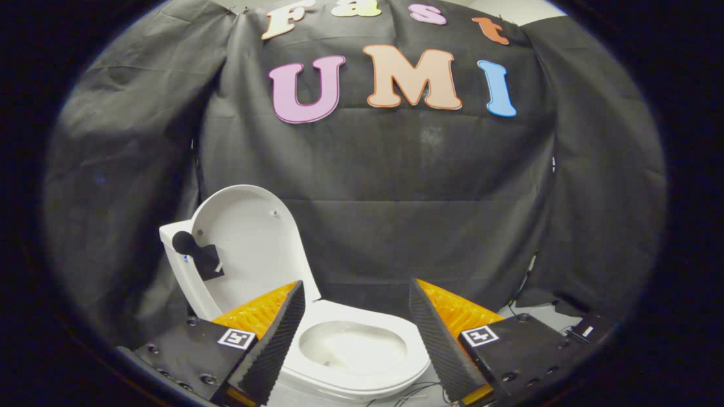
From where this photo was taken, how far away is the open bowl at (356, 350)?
about 0.436 m
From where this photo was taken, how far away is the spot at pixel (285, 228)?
about 0.573 m
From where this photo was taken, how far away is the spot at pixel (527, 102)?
about 0.621 m
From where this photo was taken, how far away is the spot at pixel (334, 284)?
about 0.787 m
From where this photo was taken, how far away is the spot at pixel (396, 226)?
about 0.756 m
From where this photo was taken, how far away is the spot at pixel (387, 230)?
about 0.758 m
